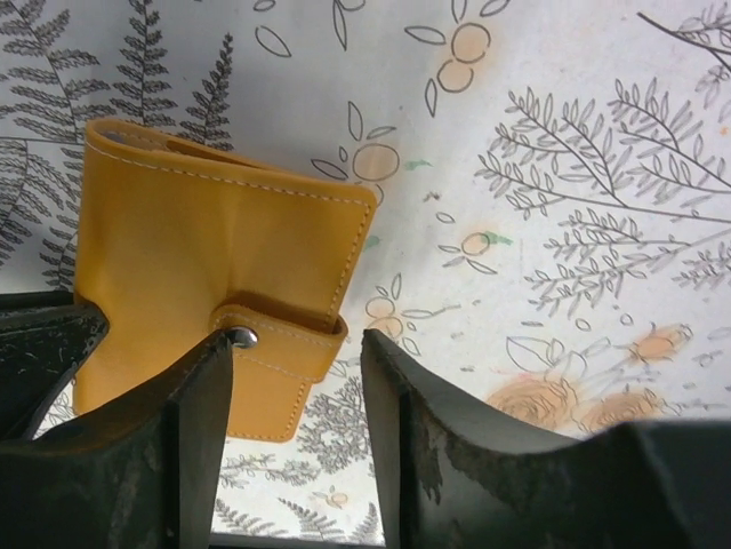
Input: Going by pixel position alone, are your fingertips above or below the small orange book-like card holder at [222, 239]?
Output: Below.
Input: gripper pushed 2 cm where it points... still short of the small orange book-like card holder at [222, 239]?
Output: No.
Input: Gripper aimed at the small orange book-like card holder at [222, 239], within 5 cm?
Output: Yes.
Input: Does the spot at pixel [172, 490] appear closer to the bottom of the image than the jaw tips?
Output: Yes.
